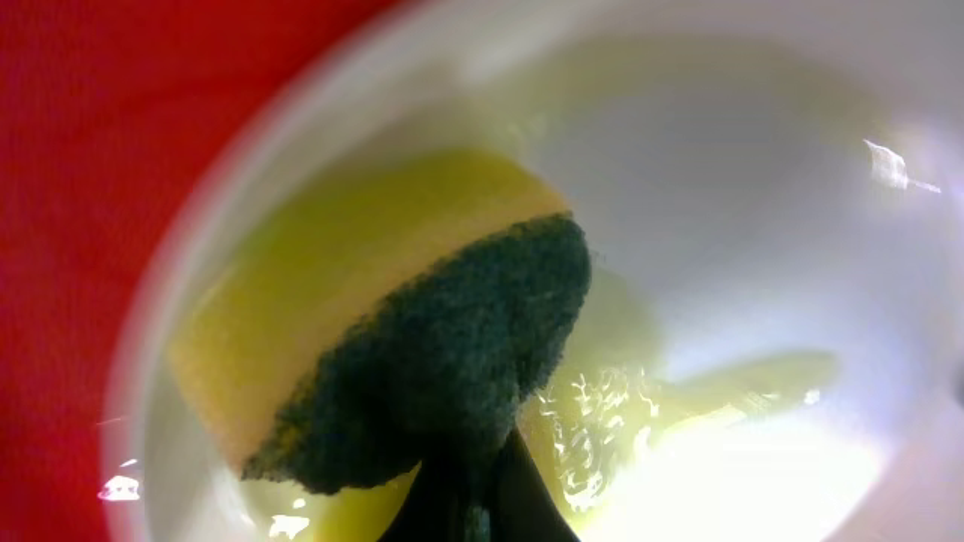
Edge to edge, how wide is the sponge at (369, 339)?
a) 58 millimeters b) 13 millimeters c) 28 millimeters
a
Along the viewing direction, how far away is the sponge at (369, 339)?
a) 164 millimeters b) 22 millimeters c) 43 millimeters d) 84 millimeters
d
